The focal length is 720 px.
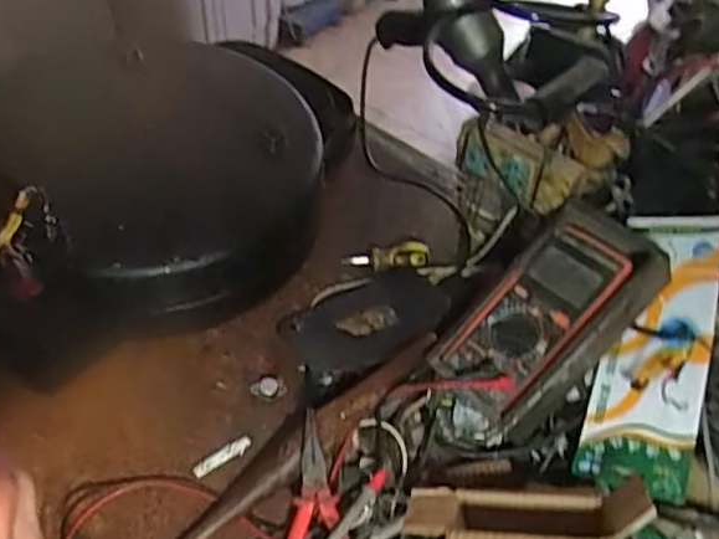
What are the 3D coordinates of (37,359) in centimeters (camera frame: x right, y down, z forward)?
(-27.6, 7.7, 62.5)

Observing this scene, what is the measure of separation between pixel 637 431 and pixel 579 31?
32.3 centimetres

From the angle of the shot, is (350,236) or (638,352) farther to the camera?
(350,236)

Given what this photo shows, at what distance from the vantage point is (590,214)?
0.635m

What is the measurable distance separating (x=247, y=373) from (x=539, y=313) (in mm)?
267

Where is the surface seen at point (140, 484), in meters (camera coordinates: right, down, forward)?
(-0.177, 0.175, 0.587)

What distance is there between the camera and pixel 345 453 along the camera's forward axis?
2.022 ft

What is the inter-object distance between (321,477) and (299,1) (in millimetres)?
1723

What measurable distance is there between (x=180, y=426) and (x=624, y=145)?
1.573 feet

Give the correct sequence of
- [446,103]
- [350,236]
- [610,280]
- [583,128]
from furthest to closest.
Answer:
1. [446,103]
2. [350,236]
3. [583,128]
4. [610,280]

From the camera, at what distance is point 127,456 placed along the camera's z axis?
0.614 meters

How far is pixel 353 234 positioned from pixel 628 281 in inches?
13.85

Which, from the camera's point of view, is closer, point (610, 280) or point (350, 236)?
point (610, 280)

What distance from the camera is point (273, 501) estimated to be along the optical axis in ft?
1.890

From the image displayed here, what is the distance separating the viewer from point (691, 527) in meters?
0.532

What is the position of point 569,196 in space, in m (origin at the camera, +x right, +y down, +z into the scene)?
(0.192, -0.066, 0.647)

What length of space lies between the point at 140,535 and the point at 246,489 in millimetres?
86

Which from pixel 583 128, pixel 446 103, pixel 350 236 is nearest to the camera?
pixel 583 128

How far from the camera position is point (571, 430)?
2.039 feet

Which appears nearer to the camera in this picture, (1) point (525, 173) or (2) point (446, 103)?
(1) point (525, 173)

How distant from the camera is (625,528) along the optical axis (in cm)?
44.8

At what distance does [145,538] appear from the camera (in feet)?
1.837

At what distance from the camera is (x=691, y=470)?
566 mm
